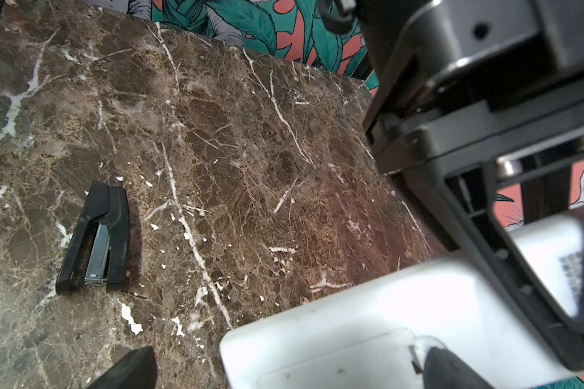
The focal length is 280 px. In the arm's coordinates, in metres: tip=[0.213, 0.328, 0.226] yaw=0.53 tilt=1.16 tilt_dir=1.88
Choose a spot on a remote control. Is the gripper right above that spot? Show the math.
Remote control: at (345, 293)
Where the gripper would land: (266, 372)
Gap right in the image ≈ 0.022 m
Gap up in the image ≈ 0.023 m
Image right, in the arm's axes = (cos(yaw), sin(yaw)) = (cos(0.53), sin(0.53)) = (0.863, 0.506)
Image up, in the arm's axes = (-sin(yaw), cos(yaw)) = (-0.506, 0.863)
Move = gap right * image right + gap up * image up = 0.022 * (0.863, 0.506) + 0.023 * (-0.506, 0.863) = (0.007, 0.031) m
New position = tip + move = (0.213, 0.328) + (0.007, 0.031) = (0.220, 0.359) m
Distance to move = sqrt(0.007^2 + 0.031^2) = 0.032 m
Lined up (within 0.02 m)? 0.032 >= 0.02, so no
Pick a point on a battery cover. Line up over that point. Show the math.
Battery cover: at (333, 378)
Where the gripper would land: (266, 372)
Gap right in the image ≈ 0.020 m
Gap up in the image ≈ -0.003 m
Image right, in the arm's axes = (cos(yaw), sin(yaw)) = (cos(0.53), sin(0.53)) = (0.863, 0.506)
Image up, in the arm's axes = (-sin(yaw), cos(yaw)) = (-0.506, 0.863)
Move = gap right * image right + gap up * image up = 0.020 * (0.863, 0.506) + (-0.003) * (-0.506, 0.863) = (0.019, 0.008) m
New position = tip + move = (0.213, 0.328) + (0.019, 0.008) = (0.232, 0.336) m
Distance to move = sqrt(0.019^2 + 0.008^2) = 0.021 m
Already lined up (within 0.02 m)? 0.021 >= 0.02, so no
